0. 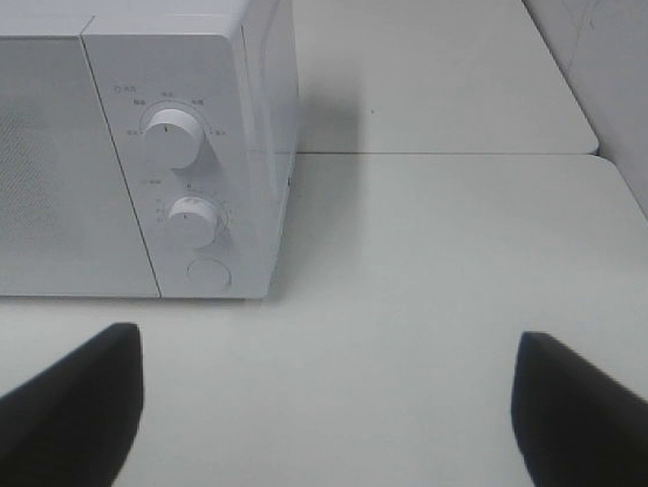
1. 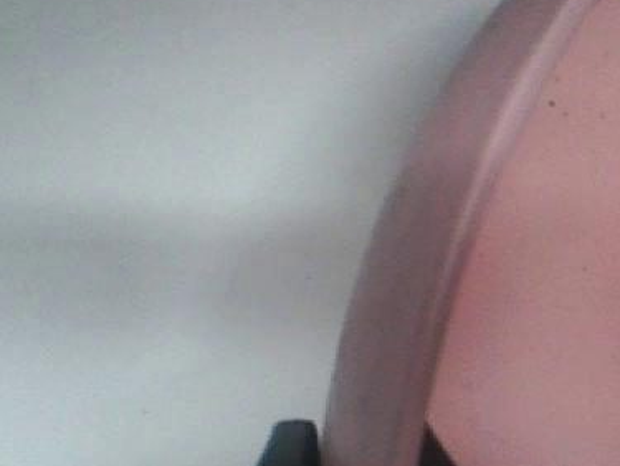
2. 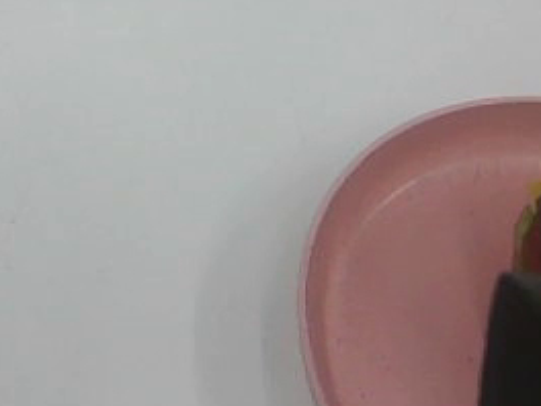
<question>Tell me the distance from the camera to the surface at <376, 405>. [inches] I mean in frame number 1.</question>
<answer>3.5</answer>
